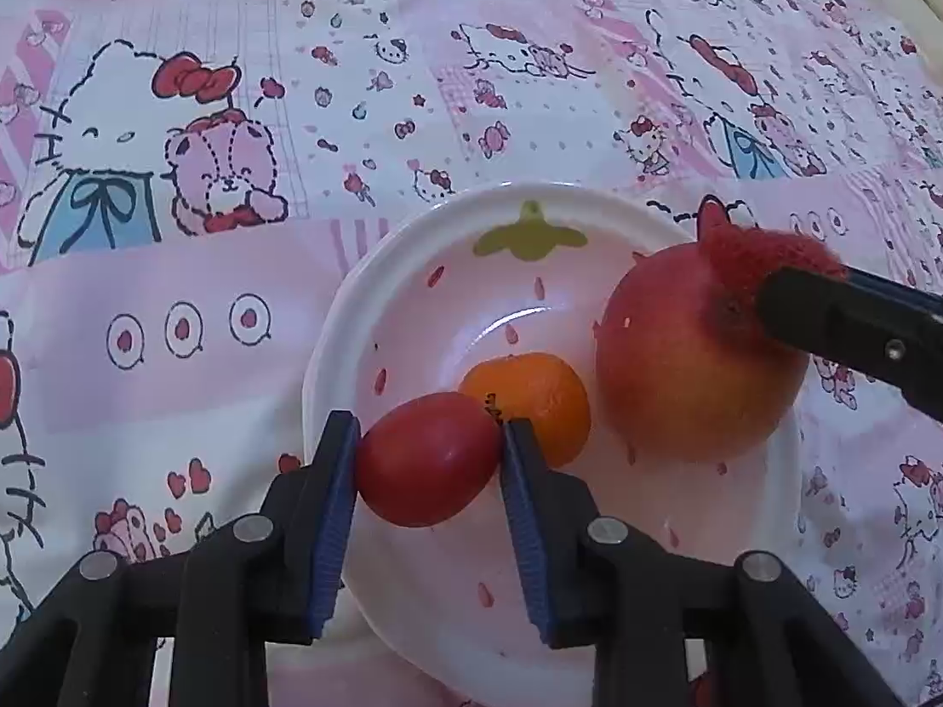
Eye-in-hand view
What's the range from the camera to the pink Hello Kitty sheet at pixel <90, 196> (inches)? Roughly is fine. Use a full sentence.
The estimated depth of the pink Hello Kitty sheet at pixel <90, 196> from the camera is 6 inches.
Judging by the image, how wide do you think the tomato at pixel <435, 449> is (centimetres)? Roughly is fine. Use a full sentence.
The tomato at pixel <435, 449> is roughly 3 centimetres across.
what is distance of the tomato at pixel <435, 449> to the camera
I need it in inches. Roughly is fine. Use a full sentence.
From where the picture was taken, the tomato at pixel <435, 449> is about 4 inches away.
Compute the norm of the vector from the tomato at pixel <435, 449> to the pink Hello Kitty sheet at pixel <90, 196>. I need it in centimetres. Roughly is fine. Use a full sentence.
Taking depth into account, the tomato at pixel <435, 449> and the pink Hello Kitty sheet at pixel <90, 196> are 15 centimetres apart.
